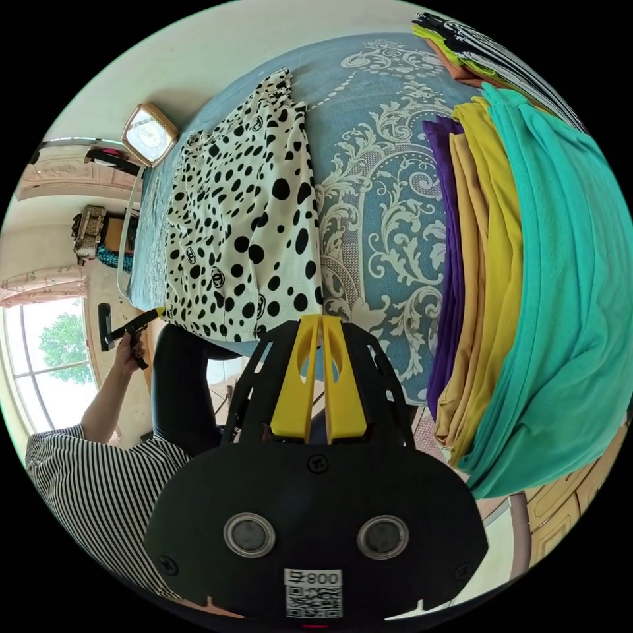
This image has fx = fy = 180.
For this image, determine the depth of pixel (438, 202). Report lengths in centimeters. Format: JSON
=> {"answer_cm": 16.6}
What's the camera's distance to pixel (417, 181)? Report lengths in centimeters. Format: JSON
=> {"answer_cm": 17.3}
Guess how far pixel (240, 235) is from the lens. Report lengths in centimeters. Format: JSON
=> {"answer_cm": 29.3}
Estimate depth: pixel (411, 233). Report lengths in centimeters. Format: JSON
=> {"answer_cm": 18.6}
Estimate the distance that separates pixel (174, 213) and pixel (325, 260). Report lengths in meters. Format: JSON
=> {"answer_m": 0.577}
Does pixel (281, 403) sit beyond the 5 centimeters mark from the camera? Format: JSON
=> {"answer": true}
